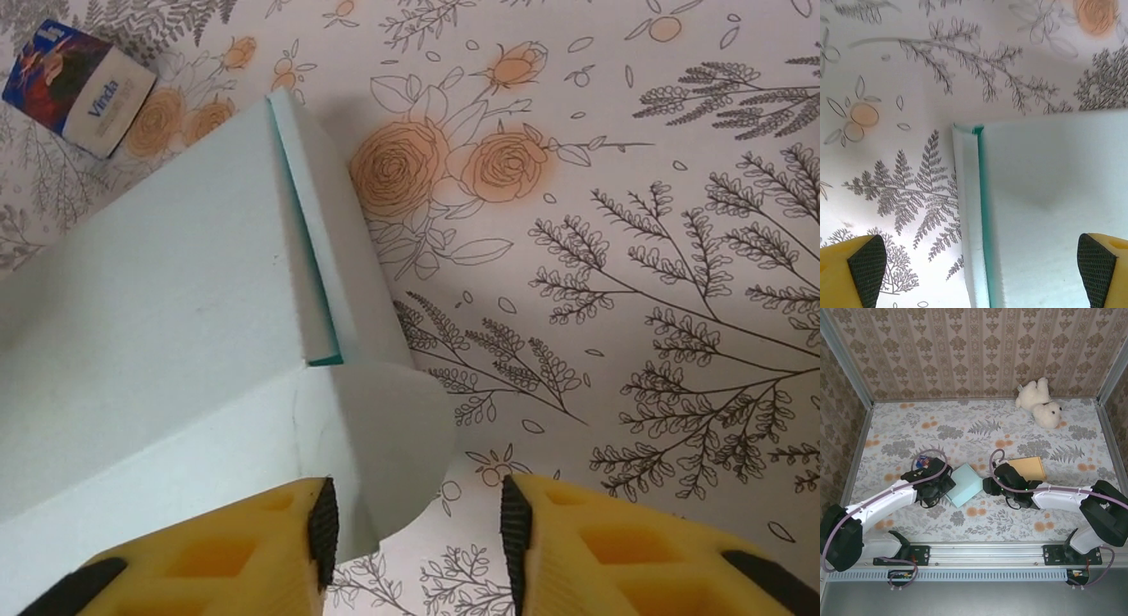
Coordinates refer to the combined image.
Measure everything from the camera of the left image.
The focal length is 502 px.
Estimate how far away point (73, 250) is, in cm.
17.5
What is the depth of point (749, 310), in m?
0.129
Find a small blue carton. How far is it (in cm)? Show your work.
Position in the image: (77, 83)
Opposite edges: (51, 131), (103, 42)
Size in the image = √((103 - 51)² + (131 - 42)²) = 103 px
Real size ≈ 4.9 cm
Depth = focal length · real size / size in the image = 502 · 4.9 / 103 = 23.9 cm
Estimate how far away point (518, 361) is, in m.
0.149
